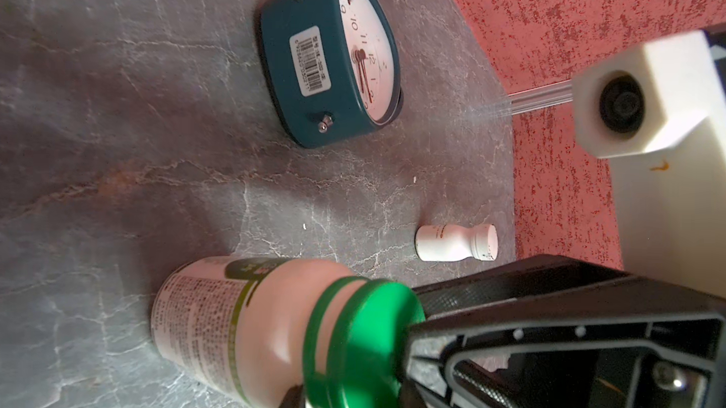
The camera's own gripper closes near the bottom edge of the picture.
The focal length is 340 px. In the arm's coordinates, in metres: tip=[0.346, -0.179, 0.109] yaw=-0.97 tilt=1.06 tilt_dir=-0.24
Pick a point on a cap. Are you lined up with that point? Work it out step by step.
Cap: at (359, 352)
Spot straight below the gripper: (349, 405)
Gap right in the image ≈ -0.004 m
Gap up in the image ≈ 0.015 m
Image right, in the arm's axes = (cos(yaw), sin(yaw)) = (cos(-0.97), sin(-0.97)) = (0.565, -0.825)
Image up, in the arm's axes = (-sin(yaw), cos(yaw)) = (0.825, 0.565)
Move = gap right × image right + gap up × image up = -0.004 × (0.565, -0.825) + 0.015 × (0.825, 0.565) = (0.010, 0.012) m
New position = tip + move = (0.346, -0.179) + (0.010, 0.012) = (0.356, -0.167) m
Distance to move = √(0.010² + 0.012²) = 0.016 m
Lined up (within 0.02 m)? 0.016 < 0.02, so yes
